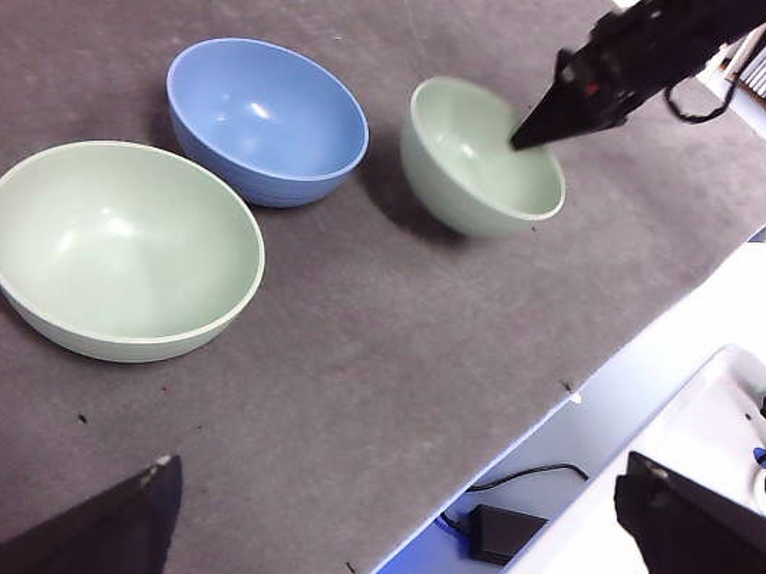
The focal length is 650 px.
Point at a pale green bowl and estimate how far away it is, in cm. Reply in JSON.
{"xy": [479, 157], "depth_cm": 56.1}
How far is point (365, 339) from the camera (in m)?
0.437
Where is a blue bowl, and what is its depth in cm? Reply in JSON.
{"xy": [267, 105], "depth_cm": 50.2}
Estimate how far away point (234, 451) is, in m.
0.357
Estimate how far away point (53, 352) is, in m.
0.351
